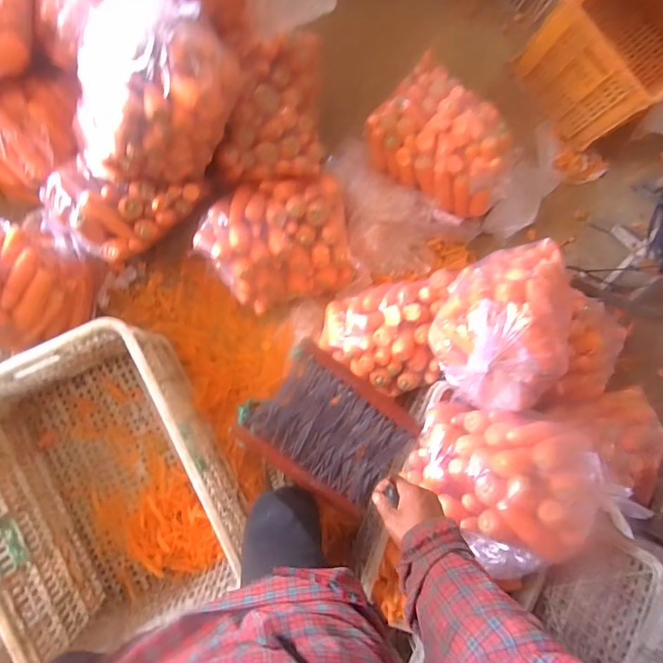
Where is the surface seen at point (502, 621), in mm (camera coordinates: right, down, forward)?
(155, 262, 405)

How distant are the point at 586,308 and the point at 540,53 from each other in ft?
2.404

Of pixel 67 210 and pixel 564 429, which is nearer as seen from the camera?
pixel 564 429

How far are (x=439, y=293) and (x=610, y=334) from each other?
1.594 feet

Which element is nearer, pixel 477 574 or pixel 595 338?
pixel 477 574

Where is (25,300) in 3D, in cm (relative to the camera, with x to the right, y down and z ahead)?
(-62.1, -6.2, 91.3)

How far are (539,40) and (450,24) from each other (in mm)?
295

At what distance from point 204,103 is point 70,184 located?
348mm

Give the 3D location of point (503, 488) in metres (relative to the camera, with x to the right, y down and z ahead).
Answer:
(0.296, 0.269, 0.772)

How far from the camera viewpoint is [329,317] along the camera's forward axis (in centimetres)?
109.7

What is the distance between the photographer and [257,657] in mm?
466

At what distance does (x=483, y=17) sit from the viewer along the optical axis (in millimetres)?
1351

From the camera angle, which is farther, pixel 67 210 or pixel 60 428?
pixel 60 428

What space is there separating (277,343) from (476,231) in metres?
0.641

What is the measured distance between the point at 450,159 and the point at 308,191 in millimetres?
355

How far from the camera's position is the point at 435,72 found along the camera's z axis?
1.132 meters

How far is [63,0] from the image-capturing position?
0.890 metres

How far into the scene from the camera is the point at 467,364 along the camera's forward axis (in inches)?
34.19

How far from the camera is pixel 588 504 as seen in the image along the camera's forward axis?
755mm

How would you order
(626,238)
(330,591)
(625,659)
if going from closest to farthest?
1. (330,591)
2. (625,659)
3. (626,238)

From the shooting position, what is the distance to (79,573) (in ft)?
3.496

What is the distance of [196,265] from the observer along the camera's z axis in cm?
118.0

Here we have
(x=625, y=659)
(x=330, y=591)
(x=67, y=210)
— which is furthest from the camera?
(x=67, y=210)
